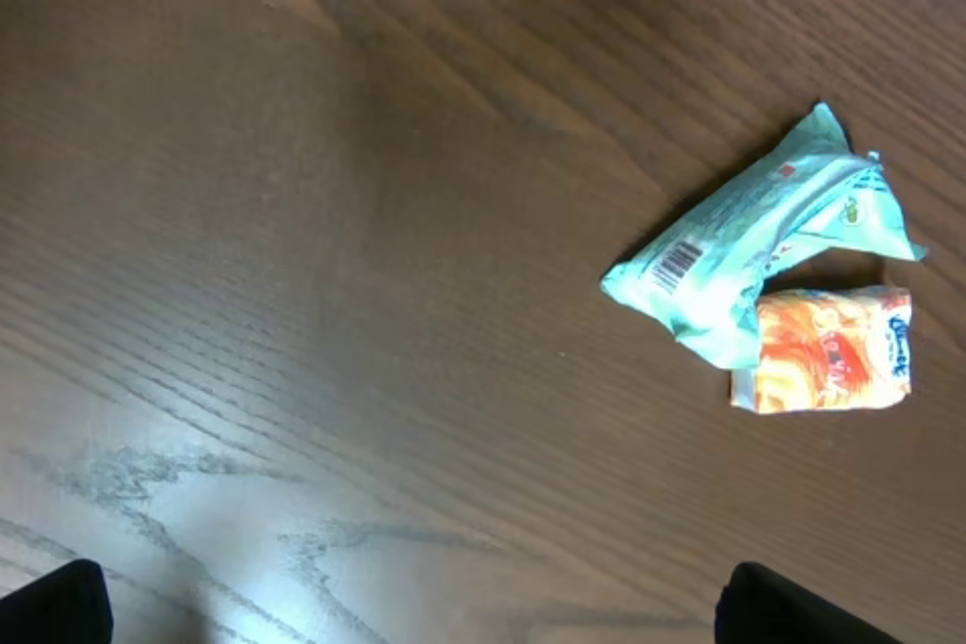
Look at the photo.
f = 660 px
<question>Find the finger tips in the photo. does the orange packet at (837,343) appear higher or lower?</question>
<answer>The orange packet at (837,343) is higher in the photo.</answer>
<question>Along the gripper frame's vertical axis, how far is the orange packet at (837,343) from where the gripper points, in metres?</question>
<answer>Move 0.046 m down.</answer>
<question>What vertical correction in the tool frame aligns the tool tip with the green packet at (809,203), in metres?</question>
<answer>Should be 0.016 m up.</answer>
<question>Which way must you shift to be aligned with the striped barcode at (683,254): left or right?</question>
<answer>Right.</answer>
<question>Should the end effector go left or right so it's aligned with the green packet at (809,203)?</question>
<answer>Right, that's it.</answer>
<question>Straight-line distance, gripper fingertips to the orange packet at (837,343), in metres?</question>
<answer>0.275 m.</answer>
